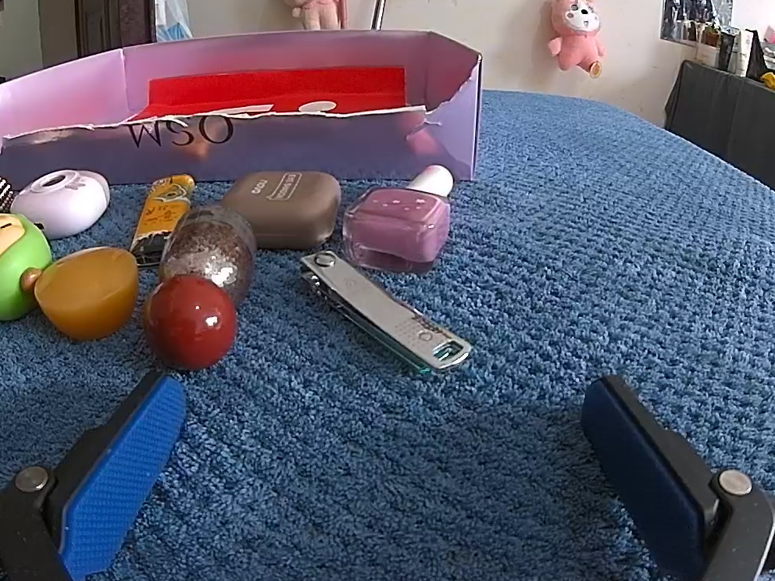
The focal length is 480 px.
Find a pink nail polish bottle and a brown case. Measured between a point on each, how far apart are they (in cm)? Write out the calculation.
Pink nail polish bottle: at (393, 227), depth ≈ 16.6 cm
Brown case: at (289, 210), depth ≈ 17.5 cm
Difference across the image ≈ 3.9 cm
Depth difference = 17.5 − 16.6 = 0.9 cm
Distance = √(difference across the image² + depth difference²) = √(3.9² + 0.9²) = 4.0 cm
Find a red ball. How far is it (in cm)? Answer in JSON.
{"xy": [189, 315], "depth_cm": 11.3}
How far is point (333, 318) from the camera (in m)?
0.142
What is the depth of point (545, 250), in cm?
18.2
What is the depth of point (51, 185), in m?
0.182
